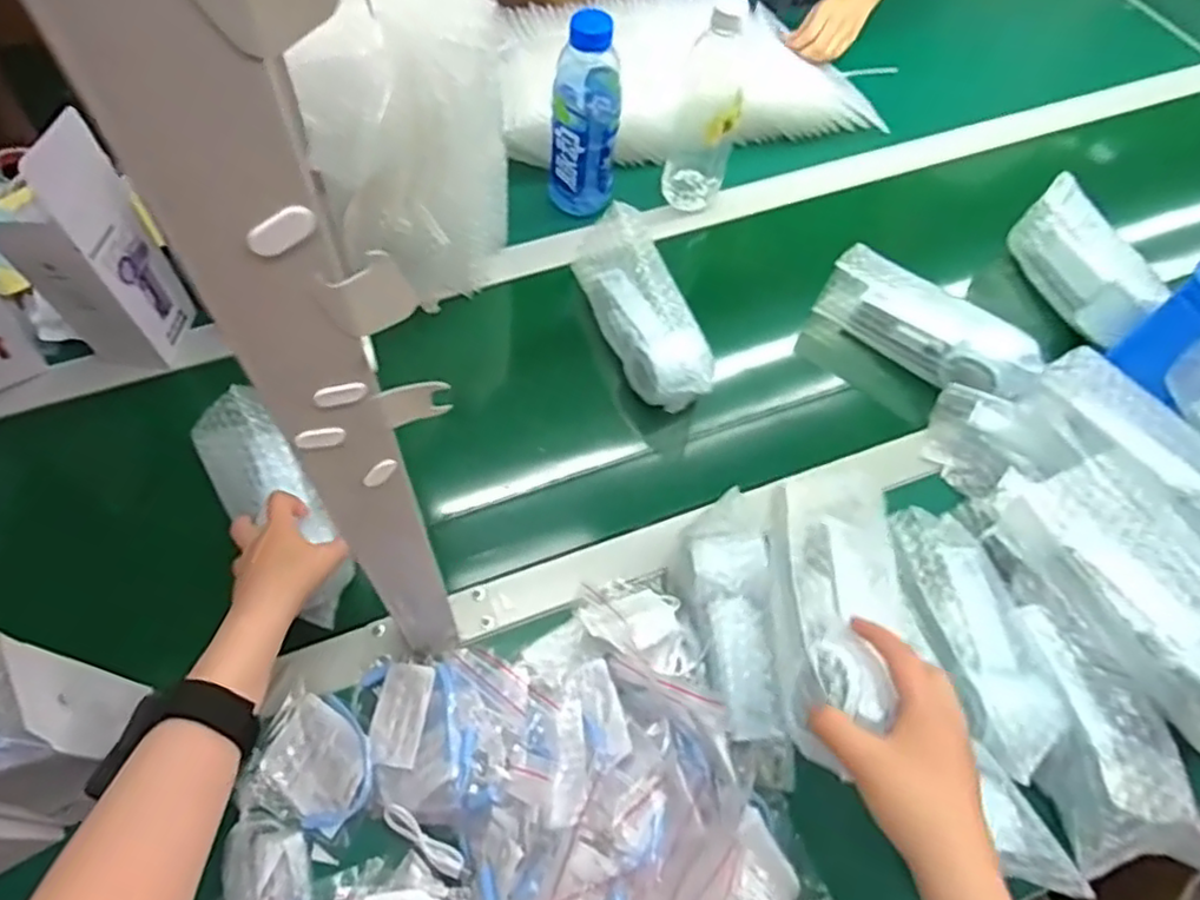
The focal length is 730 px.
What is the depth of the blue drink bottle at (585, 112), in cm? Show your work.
Edge pixels: (590, 6), (582, 218)
Physical span ≈ 21.7 cm
Span in the image = √((590 − 582)² + (218 − 6)²) = 212 px
Depth = focal length × physical span ÷ span in the image = 730 × 21.7 ÷ 212 = 74.7 cm
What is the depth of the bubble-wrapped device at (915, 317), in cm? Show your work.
Edge pixels: (835, 261), (1039, 370)
Physical span ≈ 22.5 cm
Span in the image = √((1039 − 835)² + (370 − 261)²) = 231 px
Depth = focal length × physical span ÷ span in the image = 730 × 22.5 ÷ 231 = 71.1 cm
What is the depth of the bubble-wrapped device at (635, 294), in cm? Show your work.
Edge pixels: (593, 224), (690, 404)
Physical span ≈ 19.7 cm
Span in the image = √((690 − 593)² + (404 − 224)²) = 204 px
Depth = focal length × physical span ÷ span in the image = 730 × 19.7 ÷ 204 = 70.5 cm
